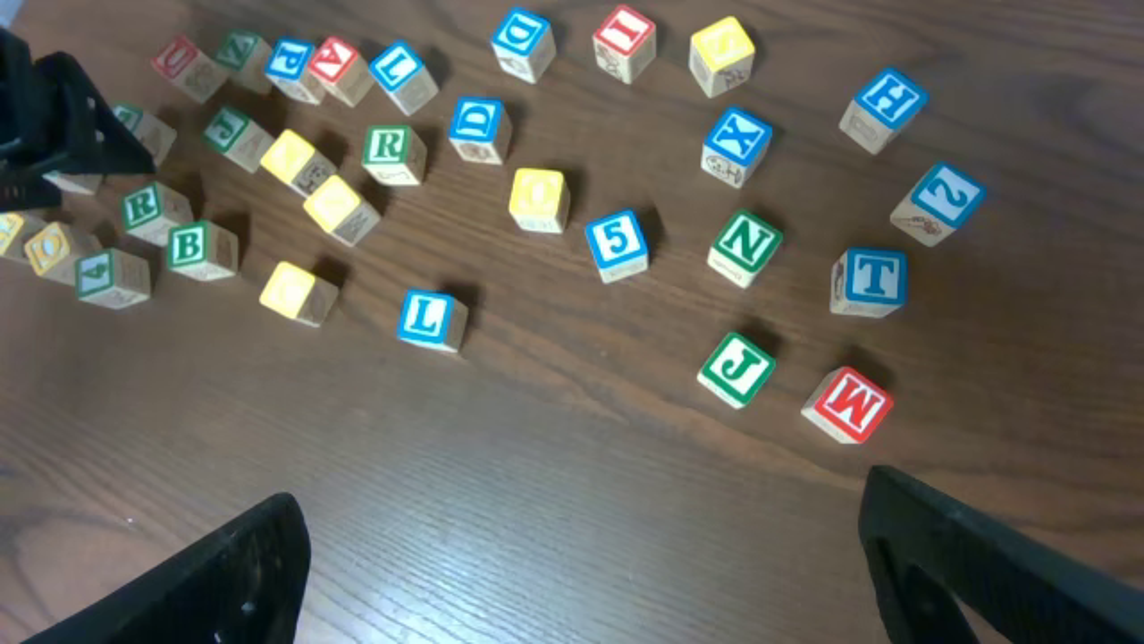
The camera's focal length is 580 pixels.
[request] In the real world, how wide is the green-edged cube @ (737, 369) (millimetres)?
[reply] 30 millimetres.
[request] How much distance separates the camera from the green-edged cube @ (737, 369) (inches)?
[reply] 12.4 inches.
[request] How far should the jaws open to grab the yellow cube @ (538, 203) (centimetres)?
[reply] 3.6 centimetres.
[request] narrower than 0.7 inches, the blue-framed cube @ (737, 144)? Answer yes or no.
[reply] No.
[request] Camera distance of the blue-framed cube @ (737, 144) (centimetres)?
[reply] 34.1 centimetres.
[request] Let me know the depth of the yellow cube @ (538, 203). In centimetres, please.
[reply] 35.4 centimetres.
